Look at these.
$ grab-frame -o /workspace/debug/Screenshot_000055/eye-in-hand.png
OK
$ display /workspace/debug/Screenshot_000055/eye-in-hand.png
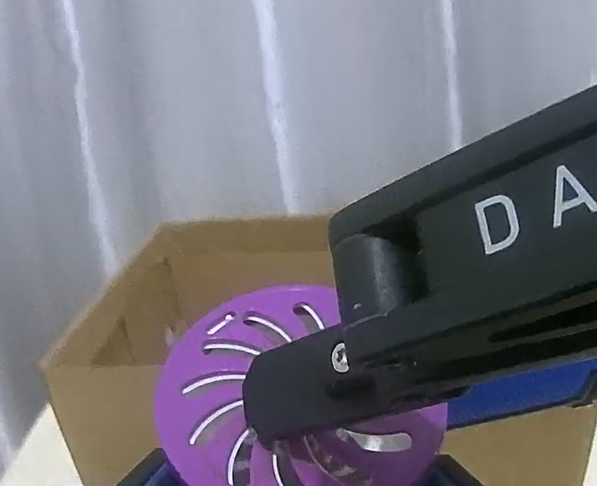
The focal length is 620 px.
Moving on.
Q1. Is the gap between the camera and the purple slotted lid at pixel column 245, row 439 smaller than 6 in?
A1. Yes.

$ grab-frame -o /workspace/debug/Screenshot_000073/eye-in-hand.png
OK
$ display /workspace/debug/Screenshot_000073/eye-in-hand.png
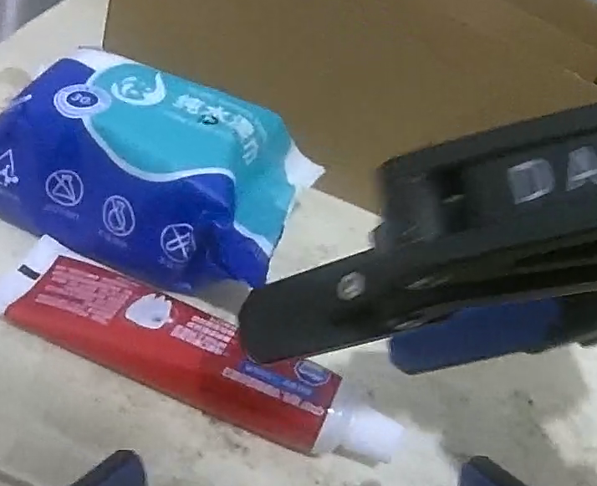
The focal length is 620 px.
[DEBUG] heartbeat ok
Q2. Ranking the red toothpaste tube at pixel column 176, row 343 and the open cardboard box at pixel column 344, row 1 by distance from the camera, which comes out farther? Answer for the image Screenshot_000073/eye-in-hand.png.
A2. The open cardboard box.

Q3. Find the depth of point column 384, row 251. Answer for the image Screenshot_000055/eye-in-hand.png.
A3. 3.3 in.

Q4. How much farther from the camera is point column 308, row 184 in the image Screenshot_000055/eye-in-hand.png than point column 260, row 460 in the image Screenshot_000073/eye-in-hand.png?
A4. 15.5 in.

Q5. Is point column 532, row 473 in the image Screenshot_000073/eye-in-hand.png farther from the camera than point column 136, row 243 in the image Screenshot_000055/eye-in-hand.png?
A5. No.

